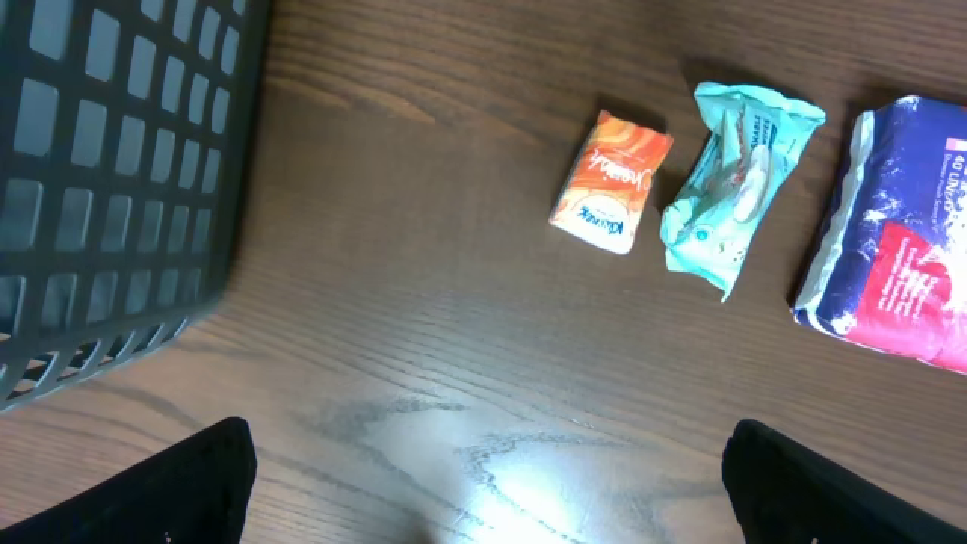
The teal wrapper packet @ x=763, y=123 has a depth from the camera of 27.1 cm.
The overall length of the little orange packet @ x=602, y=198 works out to 7.2 cm.
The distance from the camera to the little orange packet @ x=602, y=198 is 28.5 cm.
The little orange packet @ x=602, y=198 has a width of 4.5 cm.
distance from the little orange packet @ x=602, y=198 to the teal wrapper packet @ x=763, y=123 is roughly 9.7 cm
